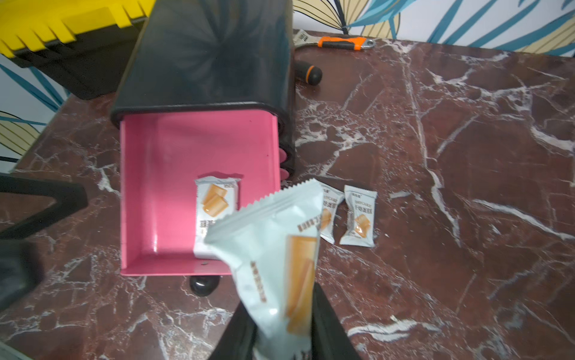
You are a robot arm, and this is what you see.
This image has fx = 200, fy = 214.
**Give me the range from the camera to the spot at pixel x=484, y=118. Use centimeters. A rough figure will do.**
around 36cm

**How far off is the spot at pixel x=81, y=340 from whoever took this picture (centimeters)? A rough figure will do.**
around 30cm

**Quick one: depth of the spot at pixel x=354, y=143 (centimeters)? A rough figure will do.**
around 37cm

